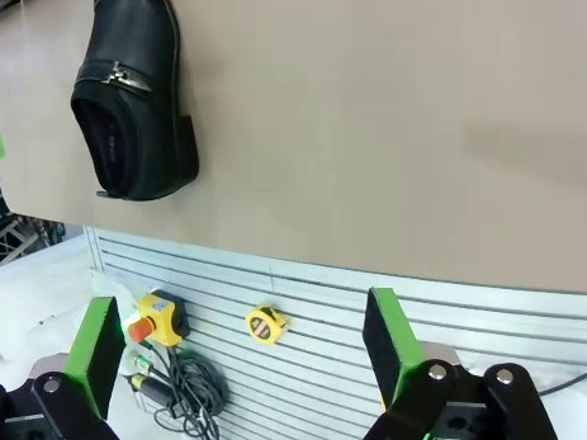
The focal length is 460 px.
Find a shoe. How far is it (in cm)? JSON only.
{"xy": [141, 142], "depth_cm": 42.9}
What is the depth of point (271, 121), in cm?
40.8
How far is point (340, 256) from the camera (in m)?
0.399
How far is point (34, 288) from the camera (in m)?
1.841
